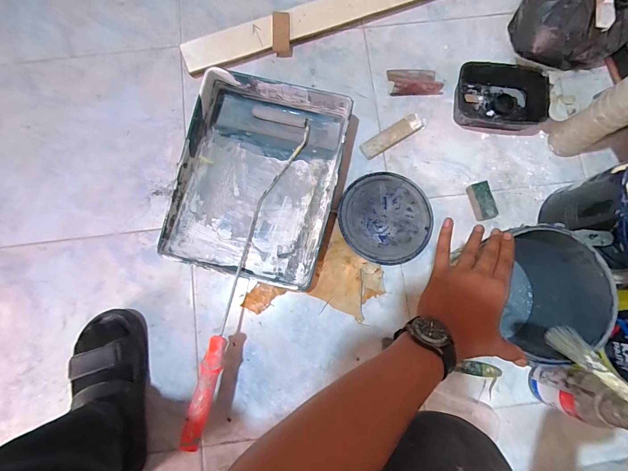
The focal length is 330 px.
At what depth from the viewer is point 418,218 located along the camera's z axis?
0.64m

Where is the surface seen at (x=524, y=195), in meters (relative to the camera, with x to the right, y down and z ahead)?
(0.414, -0.079, 0.658)

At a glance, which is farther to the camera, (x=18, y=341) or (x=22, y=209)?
(x=22, y=209)

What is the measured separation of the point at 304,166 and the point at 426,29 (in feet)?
1.36

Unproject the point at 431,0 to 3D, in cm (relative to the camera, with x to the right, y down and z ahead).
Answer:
(25.9, -51.7, 73.4)

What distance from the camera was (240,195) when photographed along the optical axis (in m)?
0.63

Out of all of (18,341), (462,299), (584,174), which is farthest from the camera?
(584,174)

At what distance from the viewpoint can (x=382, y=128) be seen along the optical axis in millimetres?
682

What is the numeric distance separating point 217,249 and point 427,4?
69.2 cm

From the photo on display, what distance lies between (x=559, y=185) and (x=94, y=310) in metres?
0.92

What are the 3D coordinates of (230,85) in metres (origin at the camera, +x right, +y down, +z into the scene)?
(-0.165, -0.296, 0.659)

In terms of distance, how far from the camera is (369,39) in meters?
0.71

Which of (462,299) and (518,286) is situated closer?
(462,299)

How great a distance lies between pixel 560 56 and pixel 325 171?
51.8 centimetres

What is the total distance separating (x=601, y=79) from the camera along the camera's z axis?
700 mm

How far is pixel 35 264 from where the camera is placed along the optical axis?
2.107ft

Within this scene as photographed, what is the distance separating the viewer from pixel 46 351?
604 mm

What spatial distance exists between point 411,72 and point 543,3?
27.1 cm

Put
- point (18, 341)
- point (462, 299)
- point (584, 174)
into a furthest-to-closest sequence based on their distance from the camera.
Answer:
point (584, 174) > point (18, 341) > point (462, 299)

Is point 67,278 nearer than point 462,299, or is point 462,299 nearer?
point 462,299

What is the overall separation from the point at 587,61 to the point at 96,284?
1048mm

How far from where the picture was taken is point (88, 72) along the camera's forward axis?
2.238 feet

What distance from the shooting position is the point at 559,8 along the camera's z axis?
62.6cm
